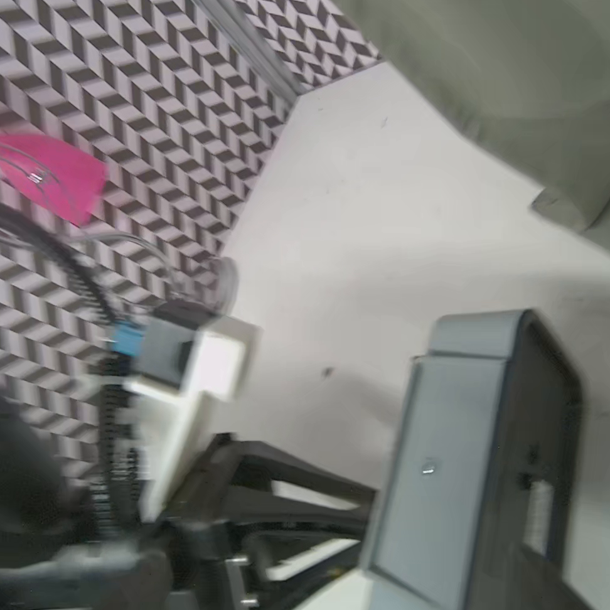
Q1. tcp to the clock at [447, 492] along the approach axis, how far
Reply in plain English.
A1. 54 millimeters in the pointing direction.

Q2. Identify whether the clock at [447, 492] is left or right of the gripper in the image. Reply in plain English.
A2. The clock at [447, 492]? right.

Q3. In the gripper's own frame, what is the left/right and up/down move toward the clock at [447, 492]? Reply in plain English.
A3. Move the gripper 58 millimeters to the right and 37 millimeters down.

